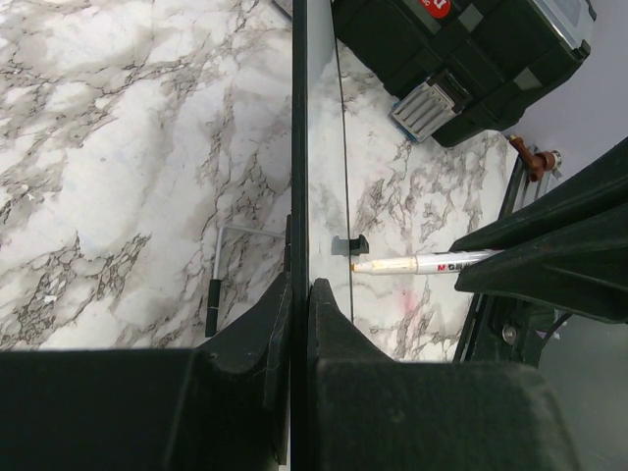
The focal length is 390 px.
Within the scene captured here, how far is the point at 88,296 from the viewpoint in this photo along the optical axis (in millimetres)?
312

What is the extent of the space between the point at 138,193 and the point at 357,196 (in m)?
0.255

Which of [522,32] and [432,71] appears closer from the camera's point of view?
[522,32]

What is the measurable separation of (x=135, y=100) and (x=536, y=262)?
378 millimetres

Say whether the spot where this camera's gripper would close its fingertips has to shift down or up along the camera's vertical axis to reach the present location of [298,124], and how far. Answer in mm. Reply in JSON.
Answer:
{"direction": "up", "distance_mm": 61}

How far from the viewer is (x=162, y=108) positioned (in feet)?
1.279

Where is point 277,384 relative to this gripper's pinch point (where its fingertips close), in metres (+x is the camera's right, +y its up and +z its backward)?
(-0.002, -0.012, 0.067)

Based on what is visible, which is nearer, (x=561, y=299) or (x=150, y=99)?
(x=561, y=299)

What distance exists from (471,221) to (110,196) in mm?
493

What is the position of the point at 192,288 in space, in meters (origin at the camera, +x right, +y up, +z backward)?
(-0.115, -0.045, -0.356)

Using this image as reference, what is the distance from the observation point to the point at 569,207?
0.159 m

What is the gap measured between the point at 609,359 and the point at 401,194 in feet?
1.654

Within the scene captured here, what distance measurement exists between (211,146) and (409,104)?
0.291m

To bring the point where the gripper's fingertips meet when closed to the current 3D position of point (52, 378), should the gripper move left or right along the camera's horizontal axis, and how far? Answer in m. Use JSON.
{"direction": "left", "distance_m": 0.017}

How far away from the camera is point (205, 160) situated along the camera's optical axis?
39.7cm

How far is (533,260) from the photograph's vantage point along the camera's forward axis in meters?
0.160

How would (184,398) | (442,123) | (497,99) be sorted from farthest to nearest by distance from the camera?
1. (442,123)
2. (497,99)
3. (184,398)

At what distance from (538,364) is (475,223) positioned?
23.1 cm

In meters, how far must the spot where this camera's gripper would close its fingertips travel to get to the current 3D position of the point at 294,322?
0.032

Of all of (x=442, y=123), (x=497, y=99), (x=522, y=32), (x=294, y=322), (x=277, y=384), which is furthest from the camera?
(x=442, y=123)

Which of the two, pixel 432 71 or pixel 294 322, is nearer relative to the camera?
pixel 294 322

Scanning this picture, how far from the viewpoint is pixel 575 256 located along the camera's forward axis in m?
0.157

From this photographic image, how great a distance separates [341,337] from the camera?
90 millimetres

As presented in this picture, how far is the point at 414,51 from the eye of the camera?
1.611 ft

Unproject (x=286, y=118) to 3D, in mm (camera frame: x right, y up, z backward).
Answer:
(-37, 148, -466)

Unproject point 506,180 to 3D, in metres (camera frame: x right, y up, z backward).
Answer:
(0.336, 0.106, -0.675)

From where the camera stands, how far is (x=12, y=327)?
0.926ft
